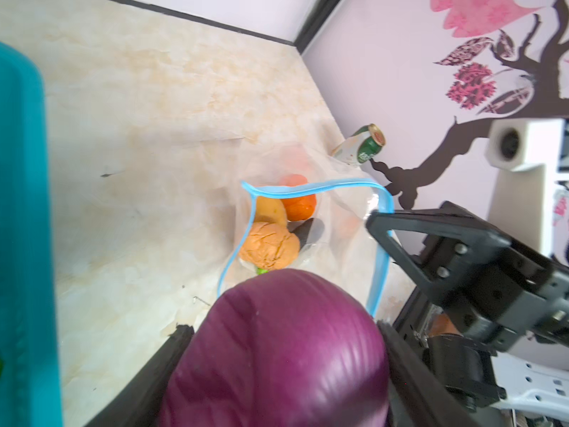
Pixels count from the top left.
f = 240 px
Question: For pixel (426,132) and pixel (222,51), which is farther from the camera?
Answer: Pixel (426,132) is the more distant one.

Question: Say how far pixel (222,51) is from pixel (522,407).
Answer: ~72.6 cm

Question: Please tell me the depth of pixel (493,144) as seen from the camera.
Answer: About 18.6 cm.

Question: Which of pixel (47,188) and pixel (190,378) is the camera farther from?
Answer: Pixel (47,188).

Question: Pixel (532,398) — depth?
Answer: Close to 32.4 cm.

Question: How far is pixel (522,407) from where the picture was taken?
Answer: It's roughly 32.7 cm from the lens.

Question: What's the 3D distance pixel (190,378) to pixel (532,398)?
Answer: About 46.6 cm apart.

